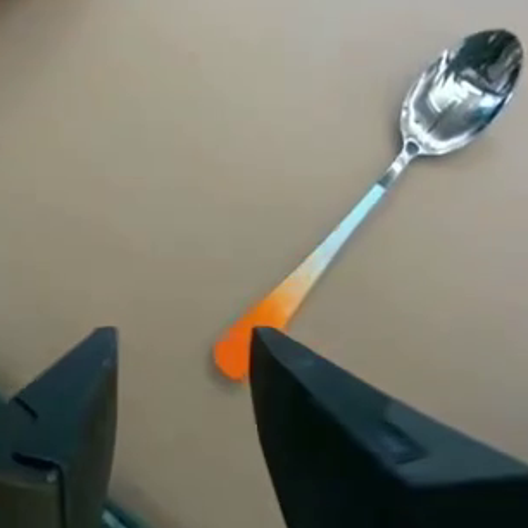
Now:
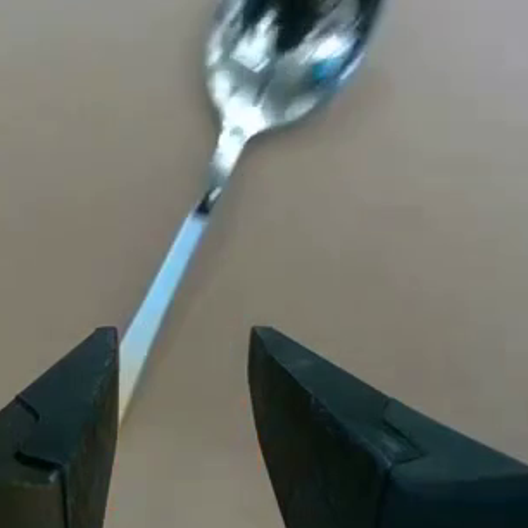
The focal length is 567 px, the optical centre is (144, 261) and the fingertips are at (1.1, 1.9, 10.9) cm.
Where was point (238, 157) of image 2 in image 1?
[407, 165]
